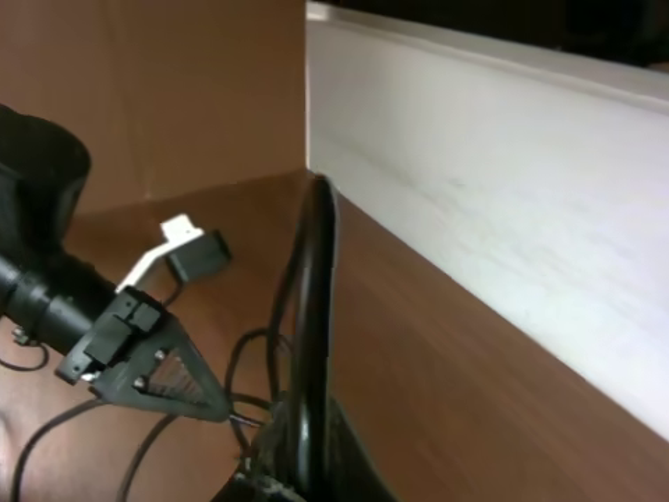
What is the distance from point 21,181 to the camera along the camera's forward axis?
228mm

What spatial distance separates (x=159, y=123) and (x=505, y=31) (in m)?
0.695

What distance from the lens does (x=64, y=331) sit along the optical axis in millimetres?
271

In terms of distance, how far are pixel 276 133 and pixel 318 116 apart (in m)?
0.113

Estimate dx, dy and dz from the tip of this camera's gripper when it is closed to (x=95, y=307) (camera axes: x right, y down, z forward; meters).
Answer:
(-0.147, 0.001, 0.184)

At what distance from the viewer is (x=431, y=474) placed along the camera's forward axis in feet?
1.739

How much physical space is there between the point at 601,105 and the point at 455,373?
0.394 metres

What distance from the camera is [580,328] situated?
65.3cm

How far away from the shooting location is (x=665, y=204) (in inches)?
20.43

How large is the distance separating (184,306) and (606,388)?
25.40 inches

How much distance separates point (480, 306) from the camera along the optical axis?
2.597 feet

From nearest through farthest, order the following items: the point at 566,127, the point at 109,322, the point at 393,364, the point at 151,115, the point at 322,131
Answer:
the point at 109,322, the point at 566,127, the point at 393,364, the point at 151,115, the point at 322,131

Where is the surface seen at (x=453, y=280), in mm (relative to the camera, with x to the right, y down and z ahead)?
(218, 55, 845)

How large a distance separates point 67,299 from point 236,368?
395 millimetres

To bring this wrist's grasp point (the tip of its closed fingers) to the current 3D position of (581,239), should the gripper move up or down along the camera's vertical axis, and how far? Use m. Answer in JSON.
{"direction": "up", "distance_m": 0.051}

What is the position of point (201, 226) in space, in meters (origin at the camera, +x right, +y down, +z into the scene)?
(-0.285, -0.052, 0.956)

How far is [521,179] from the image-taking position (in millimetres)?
669

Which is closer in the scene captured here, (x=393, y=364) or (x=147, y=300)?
(x=147, y=300)

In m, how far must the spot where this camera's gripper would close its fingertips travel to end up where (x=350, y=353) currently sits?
0.600

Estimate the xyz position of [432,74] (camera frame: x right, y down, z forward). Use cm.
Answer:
(16.4, -29.6, 76.4)

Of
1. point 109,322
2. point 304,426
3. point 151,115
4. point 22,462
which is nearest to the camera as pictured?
point 304,426

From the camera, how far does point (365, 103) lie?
0.939 m

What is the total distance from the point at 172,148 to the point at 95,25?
11.00 inches

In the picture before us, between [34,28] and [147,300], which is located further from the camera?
[34,28]

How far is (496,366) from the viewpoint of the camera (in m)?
0.679

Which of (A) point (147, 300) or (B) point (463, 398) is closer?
(A) point (147, 300)

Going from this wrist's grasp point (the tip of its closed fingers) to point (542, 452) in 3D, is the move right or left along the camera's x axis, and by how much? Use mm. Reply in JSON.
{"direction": "right", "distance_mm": 259}
